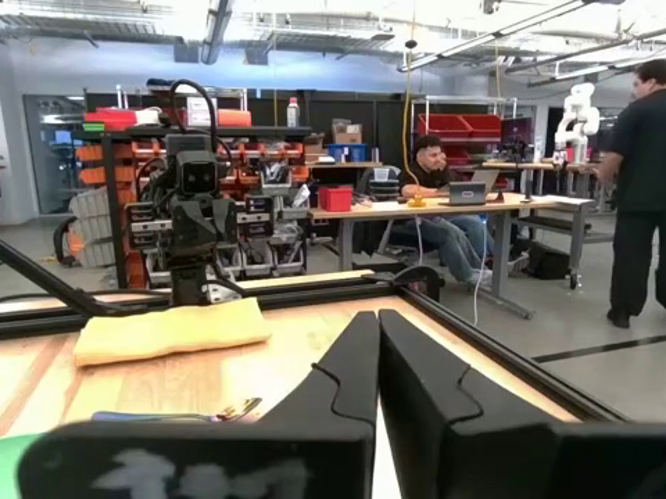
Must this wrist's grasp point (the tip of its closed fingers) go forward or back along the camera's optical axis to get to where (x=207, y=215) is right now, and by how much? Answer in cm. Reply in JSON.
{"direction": "forward", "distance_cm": 45.8}

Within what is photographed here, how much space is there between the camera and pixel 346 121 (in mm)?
4503

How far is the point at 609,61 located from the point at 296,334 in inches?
244.07

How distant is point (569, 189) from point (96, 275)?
3.811 metres

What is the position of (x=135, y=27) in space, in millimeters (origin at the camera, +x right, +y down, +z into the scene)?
(-2046, -2303, 4615)

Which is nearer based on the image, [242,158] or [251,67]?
[242,158]

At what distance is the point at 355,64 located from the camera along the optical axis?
5.395 m

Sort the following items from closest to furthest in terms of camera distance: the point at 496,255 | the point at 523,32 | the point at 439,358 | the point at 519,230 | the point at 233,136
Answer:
the point at 439,358, the point at 233,136, the point at 496,255, the point at 519,230, the point at 523,32

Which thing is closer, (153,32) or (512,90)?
(153,32)

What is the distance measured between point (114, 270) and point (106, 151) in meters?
0.706

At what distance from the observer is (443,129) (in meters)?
4.611

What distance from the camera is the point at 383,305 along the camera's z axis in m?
0.770

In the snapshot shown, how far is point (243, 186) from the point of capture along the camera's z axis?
2.290m

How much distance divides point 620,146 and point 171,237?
9.009 feet

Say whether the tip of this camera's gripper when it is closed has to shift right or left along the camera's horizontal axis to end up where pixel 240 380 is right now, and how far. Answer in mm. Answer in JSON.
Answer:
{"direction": "left", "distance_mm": 118}

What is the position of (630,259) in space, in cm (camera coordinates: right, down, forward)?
(176.7, 6.2, 265.7)

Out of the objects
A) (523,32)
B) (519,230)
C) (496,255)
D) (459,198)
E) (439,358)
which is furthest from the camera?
(523,32)

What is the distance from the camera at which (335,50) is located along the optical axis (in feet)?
17.337

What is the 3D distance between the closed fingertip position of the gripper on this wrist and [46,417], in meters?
0.482

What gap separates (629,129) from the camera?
8.147 feet

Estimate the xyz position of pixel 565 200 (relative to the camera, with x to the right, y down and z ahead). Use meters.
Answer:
(1.600, -0.339, 3.091)

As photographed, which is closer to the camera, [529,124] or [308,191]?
[308,191]

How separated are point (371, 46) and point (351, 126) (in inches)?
54.77

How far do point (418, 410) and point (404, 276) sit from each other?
770 millimetres

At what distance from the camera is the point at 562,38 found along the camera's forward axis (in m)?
5.136

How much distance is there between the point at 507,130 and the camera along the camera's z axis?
5045 mm

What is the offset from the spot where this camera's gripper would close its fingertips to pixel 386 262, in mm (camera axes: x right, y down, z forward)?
(371, 75, 3117)
